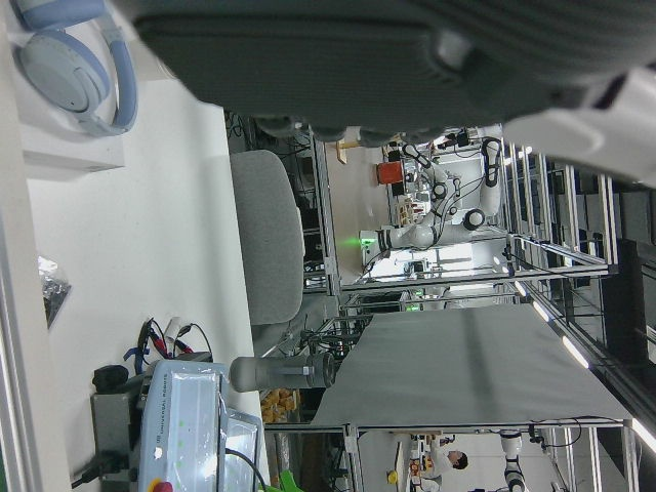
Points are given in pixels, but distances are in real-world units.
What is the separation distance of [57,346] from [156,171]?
0.364 meters

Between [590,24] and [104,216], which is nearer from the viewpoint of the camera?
[590,24]

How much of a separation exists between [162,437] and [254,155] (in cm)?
71.4

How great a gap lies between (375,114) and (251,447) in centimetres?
95.7

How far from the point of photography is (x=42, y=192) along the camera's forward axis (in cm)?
61.7

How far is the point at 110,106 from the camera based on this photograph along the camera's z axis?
0.635 m

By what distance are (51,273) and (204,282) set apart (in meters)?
0.375

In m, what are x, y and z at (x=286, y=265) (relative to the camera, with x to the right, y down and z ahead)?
(-0.111, 0.057, 1.219)

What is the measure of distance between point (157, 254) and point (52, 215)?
0.741 ft

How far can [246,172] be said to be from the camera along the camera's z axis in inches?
46.45

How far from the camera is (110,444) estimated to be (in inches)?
25.99

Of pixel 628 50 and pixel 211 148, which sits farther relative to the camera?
pixel 211 148

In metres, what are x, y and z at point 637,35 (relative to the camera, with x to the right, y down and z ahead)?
(0.043, -0.029, 0.066)

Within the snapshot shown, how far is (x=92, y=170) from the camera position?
68.2 centimetres

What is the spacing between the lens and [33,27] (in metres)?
0.493

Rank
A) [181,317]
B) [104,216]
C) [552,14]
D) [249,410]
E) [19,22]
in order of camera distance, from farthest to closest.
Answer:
[249,410] > [181,317] > [104,216] > [19,22] > [552,14]

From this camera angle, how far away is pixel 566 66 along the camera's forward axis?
0.229ft

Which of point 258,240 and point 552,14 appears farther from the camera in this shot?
point 258,240

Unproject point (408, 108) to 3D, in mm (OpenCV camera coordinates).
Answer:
(15, -27, 93)

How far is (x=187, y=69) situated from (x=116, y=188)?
744 millimetres

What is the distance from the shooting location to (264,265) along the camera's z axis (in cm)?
121.6

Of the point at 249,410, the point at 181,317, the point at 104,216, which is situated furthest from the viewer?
the point at 249,410

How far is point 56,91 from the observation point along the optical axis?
0.518 metres
